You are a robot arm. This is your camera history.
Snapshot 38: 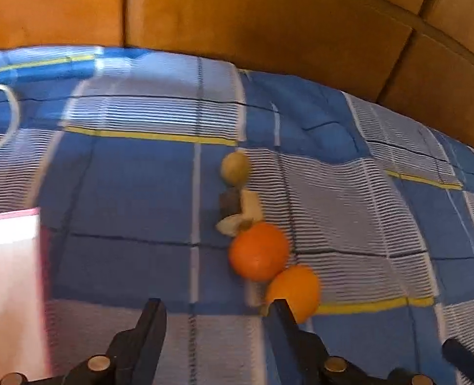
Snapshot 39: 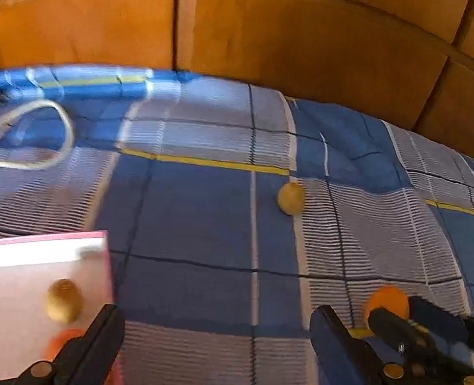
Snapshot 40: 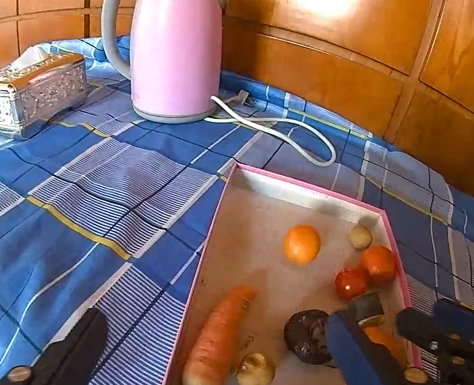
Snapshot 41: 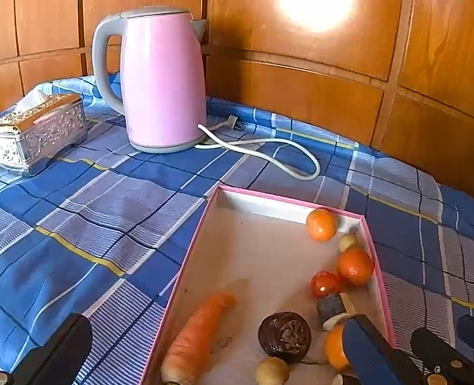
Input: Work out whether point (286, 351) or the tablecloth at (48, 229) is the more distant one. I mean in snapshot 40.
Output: The tablecloth at (48, 229)
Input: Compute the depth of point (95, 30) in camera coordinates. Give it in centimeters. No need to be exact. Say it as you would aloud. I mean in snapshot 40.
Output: Sixty-four centimetres
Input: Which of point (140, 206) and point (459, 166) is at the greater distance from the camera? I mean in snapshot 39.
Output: Point (459, 166)
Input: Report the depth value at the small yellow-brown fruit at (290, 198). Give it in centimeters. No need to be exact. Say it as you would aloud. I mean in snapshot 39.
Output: Twenty-five centimetres
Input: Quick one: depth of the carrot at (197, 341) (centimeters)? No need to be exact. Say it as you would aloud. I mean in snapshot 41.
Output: Nineteen centimetres
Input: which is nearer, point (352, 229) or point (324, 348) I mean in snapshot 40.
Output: Point (324, 348)
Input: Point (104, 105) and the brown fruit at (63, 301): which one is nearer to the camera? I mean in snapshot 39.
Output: The brown fruit at (63, 301)
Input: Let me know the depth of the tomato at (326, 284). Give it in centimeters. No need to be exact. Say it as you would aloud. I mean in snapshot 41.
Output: Twenty-six centimetres
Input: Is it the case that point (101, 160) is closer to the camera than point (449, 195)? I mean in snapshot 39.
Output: Yes
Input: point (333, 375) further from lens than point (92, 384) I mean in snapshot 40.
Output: Yes
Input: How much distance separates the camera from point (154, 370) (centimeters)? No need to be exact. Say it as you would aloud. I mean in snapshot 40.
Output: Seventeen centimetres
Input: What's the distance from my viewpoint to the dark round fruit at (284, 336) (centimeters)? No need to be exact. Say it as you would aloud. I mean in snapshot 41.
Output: Twenty-one centimetres
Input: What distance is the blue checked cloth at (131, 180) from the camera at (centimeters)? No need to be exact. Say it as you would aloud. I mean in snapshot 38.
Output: Twenty-three centimetres
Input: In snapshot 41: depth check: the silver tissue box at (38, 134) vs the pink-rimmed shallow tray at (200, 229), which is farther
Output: The silver tissue box
